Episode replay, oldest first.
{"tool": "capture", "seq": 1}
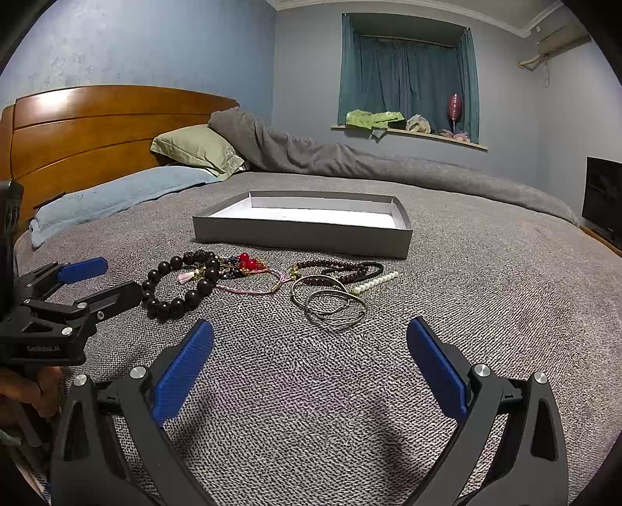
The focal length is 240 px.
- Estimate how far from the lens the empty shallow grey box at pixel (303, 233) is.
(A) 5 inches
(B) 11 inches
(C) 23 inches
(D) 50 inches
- (B) 11 inches
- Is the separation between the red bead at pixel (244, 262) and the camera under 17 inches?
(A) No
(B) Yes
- (B) Yes
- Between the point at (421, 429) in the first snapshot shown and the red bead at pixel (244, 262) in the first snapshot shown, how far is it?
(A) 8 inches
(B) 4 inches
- (A) 8 inches
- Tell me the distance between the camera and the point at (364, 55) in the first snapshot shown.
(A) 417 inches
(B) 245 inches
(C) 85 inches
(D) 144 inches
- (C) 85 inches
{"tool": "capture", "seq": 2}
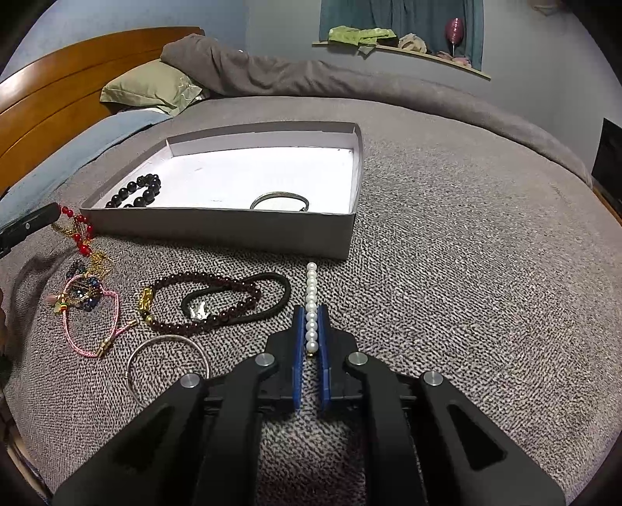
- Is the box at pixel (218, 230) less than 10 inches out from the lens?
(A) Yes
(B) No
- (A) Yes
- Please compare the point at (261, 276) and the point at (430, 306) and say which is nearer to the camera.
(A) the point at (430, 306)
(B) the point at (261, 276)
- (A) the point at (430, 306)
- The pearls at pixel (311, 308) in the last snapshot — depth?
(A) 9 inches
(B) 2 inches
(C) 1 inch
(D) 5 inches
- (D) 5 inches
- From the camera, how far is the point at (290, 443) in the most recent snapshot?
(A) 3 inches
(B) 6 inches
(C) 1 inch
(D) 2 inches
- (A) 3 inches
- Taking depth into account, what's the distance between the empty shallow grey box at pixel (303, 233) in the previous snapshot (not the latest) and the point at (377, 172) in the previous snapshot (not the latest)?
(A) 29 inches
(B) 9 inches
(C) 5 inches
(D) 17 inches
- (A) 29 inches
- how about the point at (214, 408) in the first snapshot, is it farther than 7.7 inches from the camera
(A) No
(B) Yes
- (A) No
